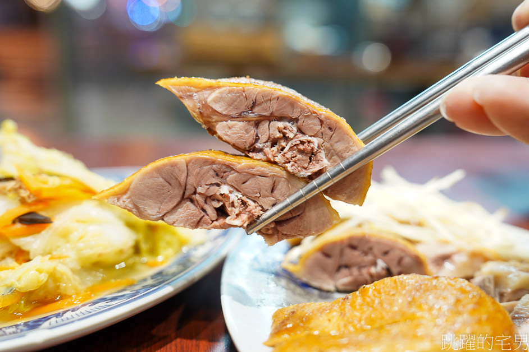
the sliced duck meat at 219,195 depth estimate: 14.1 cm
the spot at 369,259 depth estimate: 16.4 cm
the spot at 478,85 depth estimate: 10.8 cm
the spot at 101,211 depth estimate: 16.9 cm
the spot at 209,298 depth estimate: 15.7 cm
line length the sliced duck meat at 219,195 to the spot at 101,211: 5.6 cm
3D distance between the spot at 369,259 and the spot at 478,85: 7.8 cm
